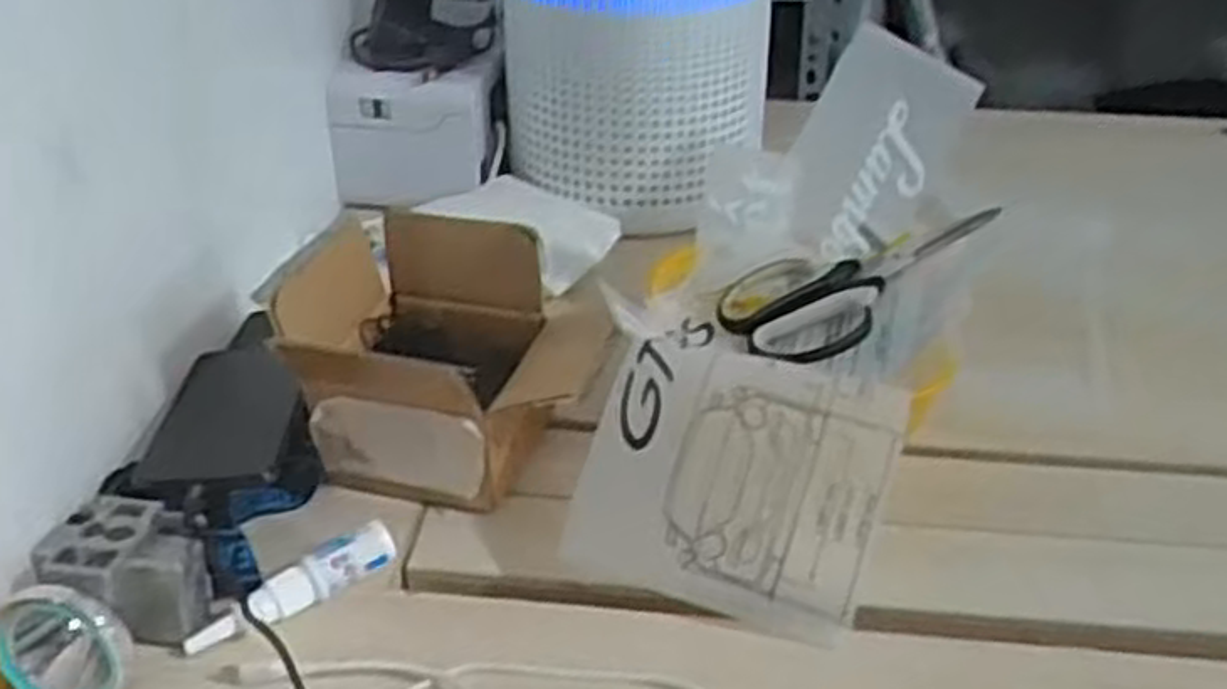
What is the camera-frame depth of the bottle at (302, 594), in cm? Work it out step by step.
Opposite edges: (182, 650), (390, 535)
Real size across the line of sight ≈ 11.1 cm
Apparent size = √((390 − 182)² + (650 − 535)²) = 238 px
Focal length ≈ 1200 px
Depth = focal length × real size ÷ apparent size = 1200 × 11.1 ÷ 238 = 56.0 cm
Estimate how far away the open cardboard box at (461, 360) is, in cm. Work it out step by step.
Opposite edges: (272, 341), (611, 341)
Real size across the line of sight ≈ 18.1 cm
Apparent size = 611 − 272 = 339 px
Depth = focal length × real size ÷ apparent size = 1200 × 18.1 ÷ 339 = 64.1 cm
